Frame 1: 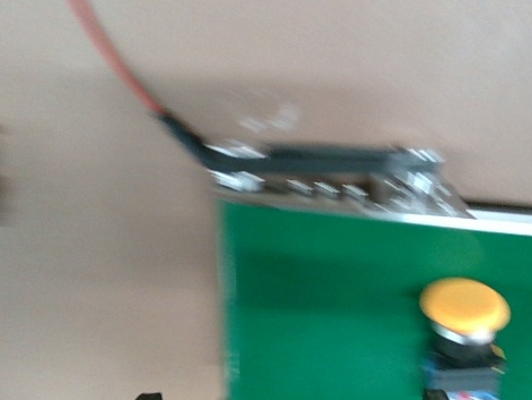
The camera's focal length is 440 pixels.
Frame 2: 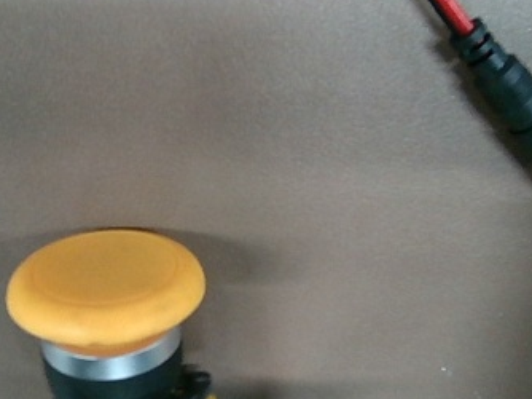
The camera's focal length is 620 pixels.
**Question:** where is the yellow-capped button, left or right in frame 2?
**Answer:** Left.

